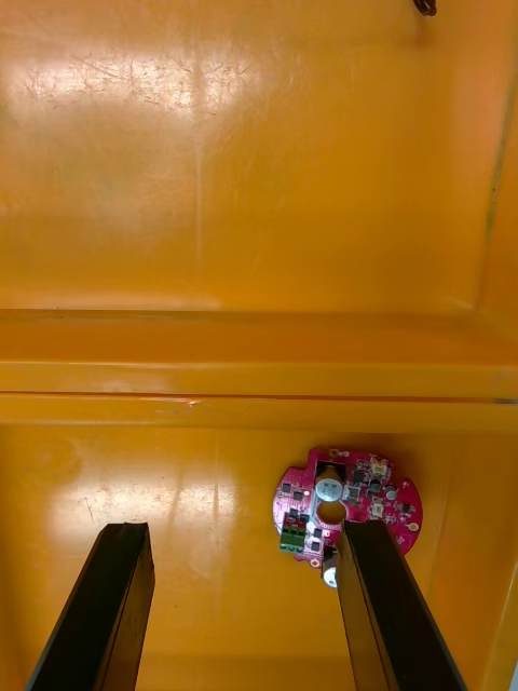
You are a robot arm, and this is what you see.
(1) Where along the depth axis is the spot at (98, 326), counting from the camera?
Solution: 0.220 meters.
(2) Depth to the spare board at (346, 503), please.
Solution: 0.261 meters.
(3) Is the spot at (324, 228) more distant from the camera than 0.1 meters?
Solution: Yep.
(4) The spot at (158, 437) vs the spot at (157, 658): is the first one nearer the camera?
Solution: Yep.
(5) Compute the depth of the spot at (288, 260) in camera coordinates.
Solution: 0.227 meters.
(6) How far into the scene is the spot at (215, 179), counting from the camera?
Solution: 0.216 meters.
